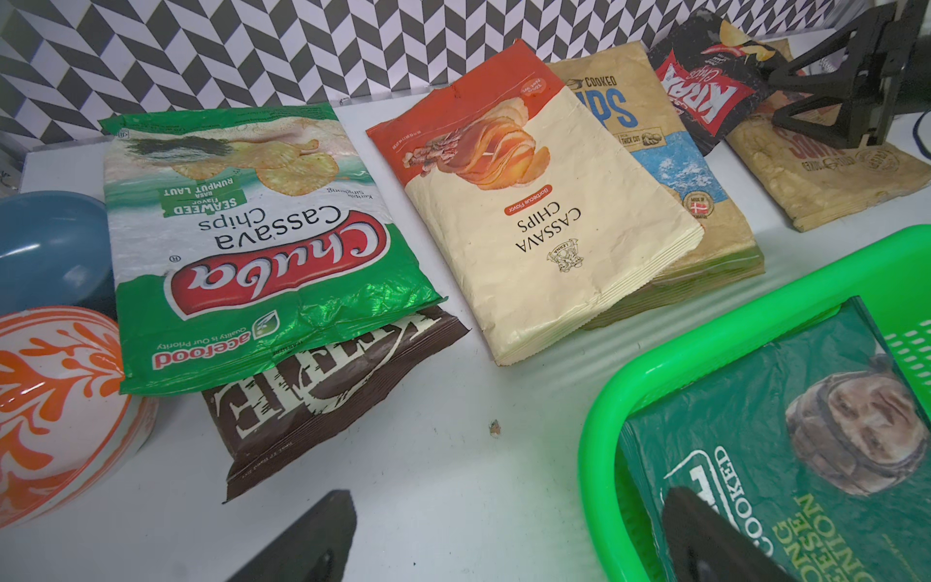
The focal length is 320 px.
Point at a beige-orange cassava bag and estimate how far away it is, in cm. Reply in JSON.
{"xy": [551, 219], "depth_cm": 29.8}
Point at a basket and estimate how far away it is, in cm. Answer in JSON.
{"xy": [868, 275], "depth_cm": 20.4}
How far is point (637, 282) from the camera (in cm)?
27.2
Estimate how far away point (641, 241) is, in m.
0.276
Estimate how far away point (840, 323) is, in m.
0.234
